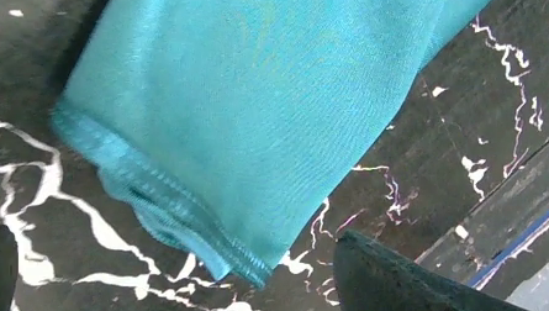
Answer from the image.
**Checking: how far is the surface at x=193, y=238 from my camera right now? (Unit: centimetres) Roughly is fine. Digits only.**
17

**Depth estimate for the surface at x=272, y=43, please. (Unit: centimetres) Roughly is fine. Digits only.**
16

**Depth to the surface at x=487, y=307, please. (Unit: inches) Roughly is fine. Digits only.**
4

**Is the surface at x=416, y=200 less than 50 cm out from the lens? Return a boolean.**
True

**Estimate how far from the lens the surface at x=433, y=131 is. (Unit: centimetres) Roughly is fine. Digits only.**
25

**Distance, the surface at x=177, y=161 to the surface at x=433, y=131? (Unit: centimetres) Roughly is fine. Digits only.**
15

